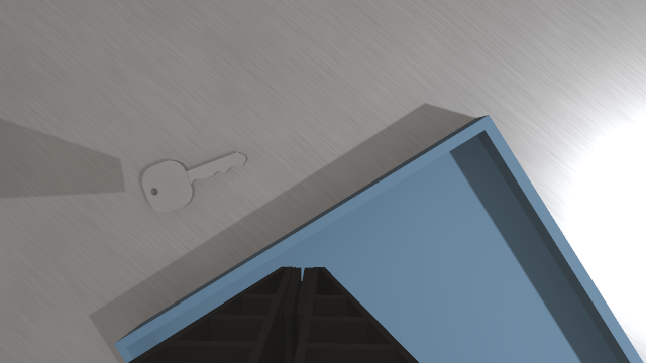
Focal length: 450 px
left/right + up/down from the tool axis to the key @ 182,180
Answer in mm.
73 millimeters left, then 8 millimeters up
left/right + up/down from the tool axis to the surface at 581,93
Answer in mm.
124 millimeters right, then 54 millimeters up
left/right + up/down from the tool axis to the surface at 43,46
Answer in mm.
151 millimeters left, then 78 millimeters up
Tell me how far into the scene the key @ 182,180 sits, measured from the camera. Answer in mm.
236 millimeters
